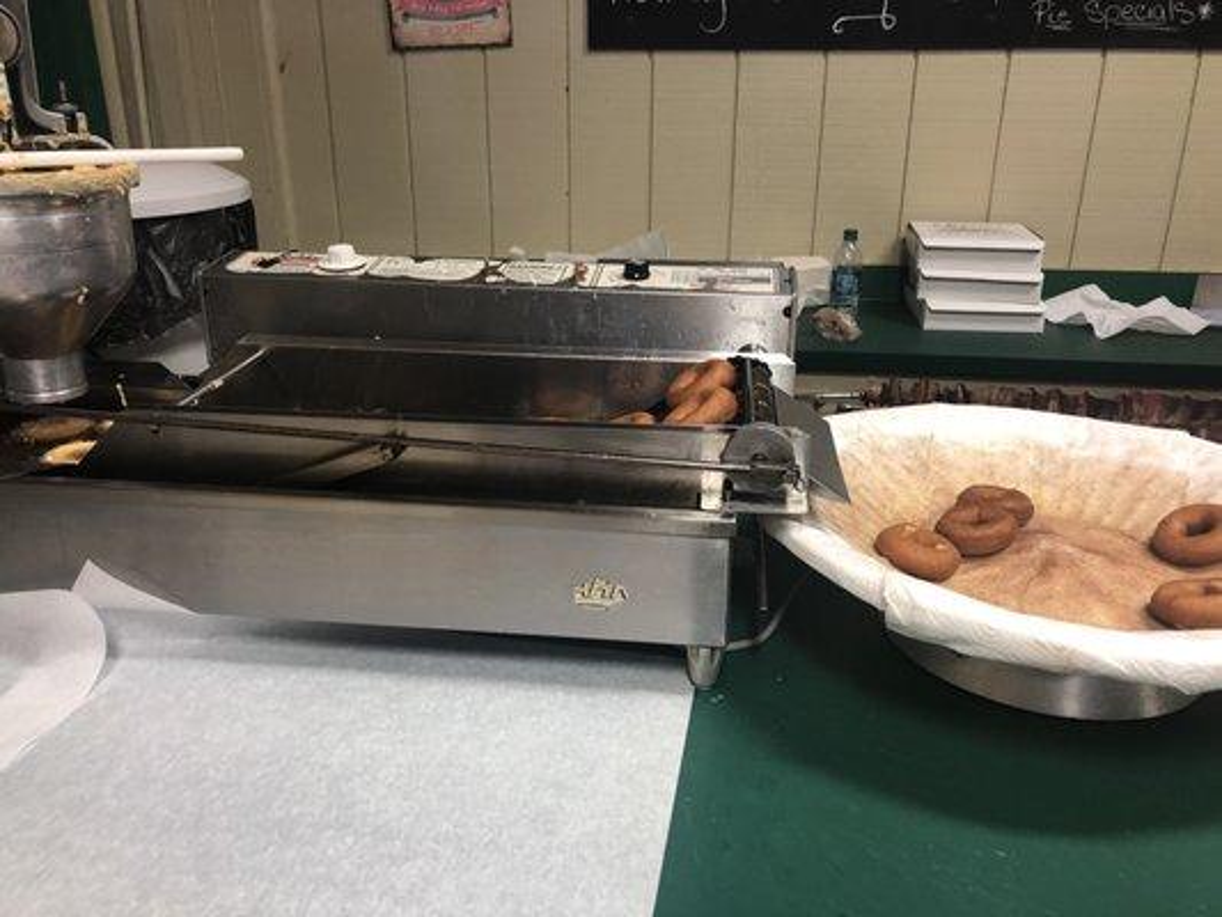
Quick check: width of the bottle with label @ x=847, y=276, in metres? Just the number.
0.06

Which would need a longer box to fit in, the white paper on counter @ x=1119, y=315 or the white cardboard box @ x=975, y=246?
white paper on counter

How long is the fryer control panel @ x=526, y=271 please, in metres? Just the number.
0.85

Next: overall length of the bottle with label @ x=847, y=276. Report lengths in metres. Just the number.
0.17

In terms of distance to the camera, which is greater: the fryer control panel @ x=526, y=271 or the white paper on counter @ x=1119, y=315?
white paper on counter

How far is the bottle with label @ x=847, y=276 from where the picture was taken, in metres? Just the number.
3.23

